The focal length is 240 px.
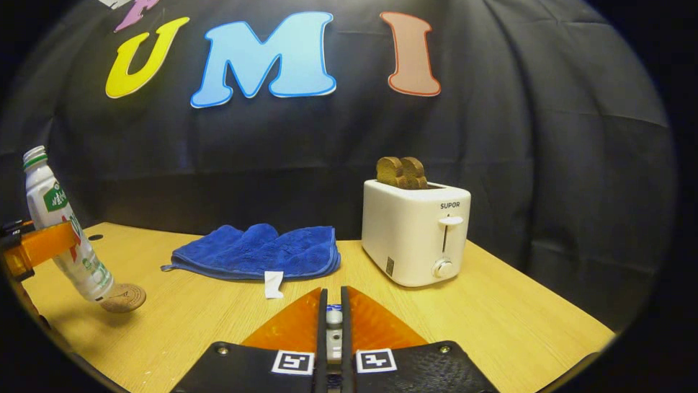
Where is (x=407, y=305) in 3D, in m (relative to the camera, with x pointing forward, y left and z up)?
(0.279, -0.084, -0.171)

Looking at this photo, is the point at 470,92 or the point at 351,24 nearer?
the point at 351,24

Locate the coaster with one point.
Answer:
[122, 298]

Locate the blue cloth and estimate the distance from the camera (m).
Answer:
[257, 252], 0.363 m

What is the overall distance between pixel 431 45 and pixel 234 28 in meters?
0.55

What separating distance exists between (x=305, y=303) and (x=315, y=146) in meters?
0.43

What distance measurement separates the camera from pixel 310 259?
1.235 ft

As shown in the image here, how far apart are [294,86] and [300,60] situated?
81mm

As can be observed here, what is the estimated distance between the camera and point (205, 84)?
41.9 centimetres

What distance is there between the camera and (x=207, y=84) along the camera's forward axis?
42.0 cm

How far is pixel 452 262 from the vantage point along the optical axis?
1.040 feet

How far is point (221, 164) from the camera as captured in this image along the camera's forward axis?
0.47 m

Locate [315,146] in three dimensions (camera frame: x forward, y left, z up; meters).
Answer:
(0.493, 0.072, 0.127)

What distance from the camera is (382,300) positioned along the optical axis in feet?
0.97

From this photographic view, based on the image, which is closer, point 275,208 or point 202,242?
point 202,242

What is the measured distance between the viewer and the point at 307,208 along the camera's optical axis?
0.52 meters

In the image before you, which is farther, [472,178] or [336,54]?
[472,178]

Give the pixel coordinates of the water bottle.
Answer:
[58,215]

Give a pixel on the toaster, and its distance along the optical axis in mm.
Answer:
[415,228], 302 mm

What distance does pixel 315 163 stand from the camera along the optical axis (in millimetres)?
501

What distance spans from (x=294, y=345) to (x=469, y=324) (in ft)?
0.82
